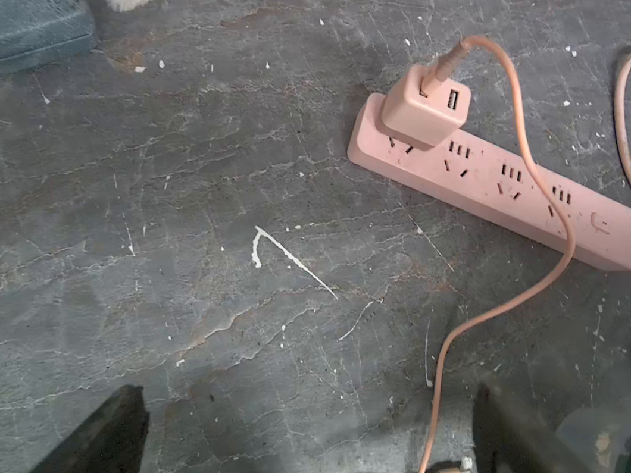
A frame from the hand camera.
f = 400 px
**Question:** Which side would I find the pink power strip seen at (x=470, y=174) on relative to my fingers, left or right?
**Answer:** Right.

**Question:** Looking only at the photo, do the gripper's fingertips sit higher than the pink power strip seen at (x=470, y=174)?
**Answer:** No.

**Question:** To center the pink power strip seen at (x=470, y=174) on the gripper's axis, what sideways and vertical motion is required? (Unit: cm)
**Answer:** 11.2 cm to the right, 3.1 cm down.

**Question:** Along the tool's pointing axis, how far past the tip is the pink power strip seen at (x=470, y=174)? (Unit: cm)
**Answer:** Roughly 18.7 cm.

